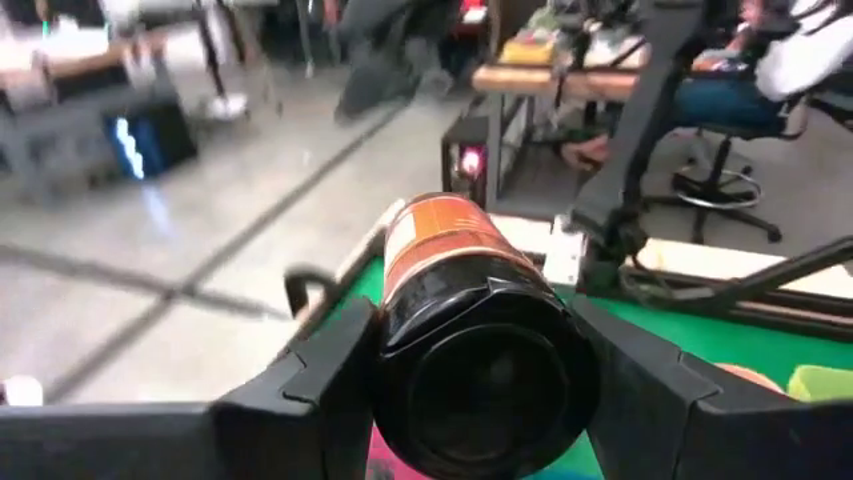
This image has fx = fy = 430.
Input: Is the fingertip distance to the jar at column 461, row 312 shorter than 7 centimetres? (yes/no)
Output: Yes.
